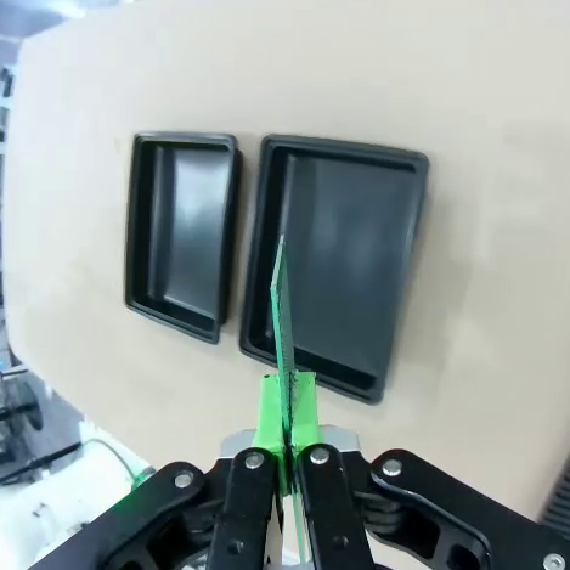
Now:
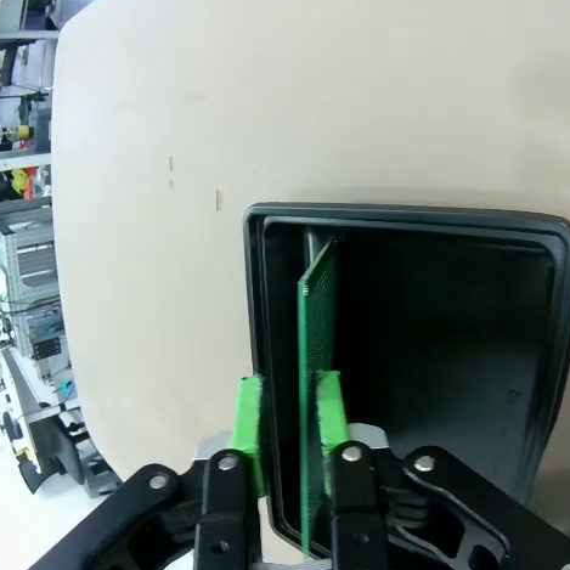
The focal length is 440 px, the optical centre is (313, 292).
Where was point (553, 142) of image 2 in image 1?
[239, 104]
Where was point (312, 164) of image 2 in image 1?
[161, 122]
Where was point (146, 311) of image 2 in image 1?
[71, 215]
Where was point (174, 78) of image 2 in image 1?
[103, 83]
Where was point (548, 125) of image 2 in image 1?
[238, 98]
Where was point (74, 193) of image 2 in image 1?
[27, 152]
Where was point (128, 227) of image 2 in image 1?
[65, 167]
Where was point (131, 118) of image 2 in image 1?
[75, 103]
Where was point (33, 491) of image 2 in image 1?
out of view
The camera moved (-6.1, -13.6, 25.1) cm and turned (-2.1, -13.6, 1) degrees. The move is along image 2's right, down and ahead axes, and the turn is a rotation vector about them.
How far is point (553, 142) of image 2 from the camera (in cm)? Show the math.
In image 1: (239, 104)
Lens distortion: too large to triangulate
Depth by eye ≈ 12.7 cm
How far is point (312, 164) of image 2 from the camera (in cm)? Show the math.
In image 1: (161, 122)
Lens distortion: too large to triangulate
Depth by eye ≈ 19.9 cm
